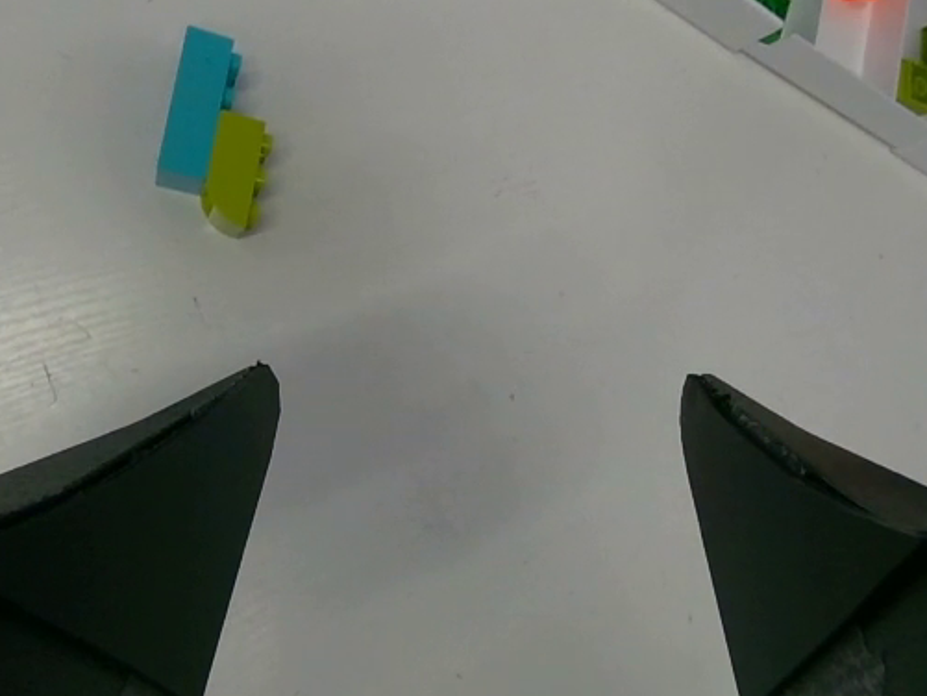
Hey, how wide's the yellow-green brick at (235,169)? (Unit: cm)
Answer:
Around 2.3 cm, I'd say.
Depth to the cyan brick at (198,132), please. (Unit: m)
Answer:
I'd say 0.299 m.
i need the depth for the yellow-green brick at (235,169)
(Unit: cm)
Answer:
That's 30.4 cm.
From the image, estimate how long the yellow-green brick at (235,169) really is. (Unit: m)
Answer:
Approximately 0.050 m.
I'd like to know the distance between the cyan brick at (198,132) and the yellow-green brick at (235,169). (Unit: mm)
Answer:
About 21 mm apart.
